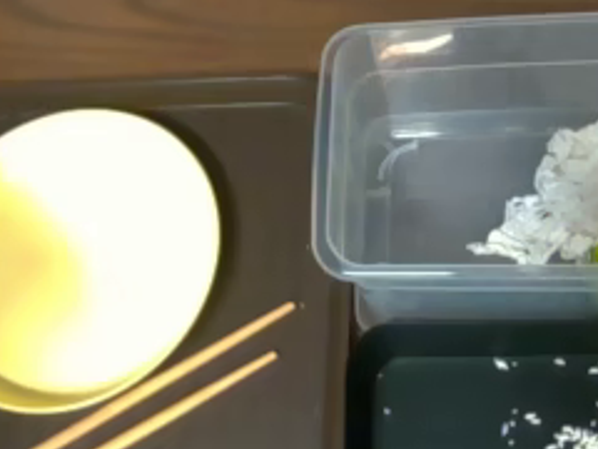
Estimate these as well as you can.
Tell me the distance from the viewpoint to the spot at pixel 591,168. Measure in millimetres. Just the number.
432
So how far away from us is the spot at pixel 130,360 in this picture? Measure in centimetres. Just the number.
46.5
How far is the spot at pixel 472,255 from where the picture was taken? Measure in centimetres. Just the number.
44.7
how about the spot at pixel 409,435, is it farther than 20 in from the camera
nope
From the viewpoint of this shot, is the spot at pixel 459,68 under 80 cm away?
yep
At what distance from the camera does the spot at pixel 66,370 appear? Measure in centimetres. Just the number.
47.1
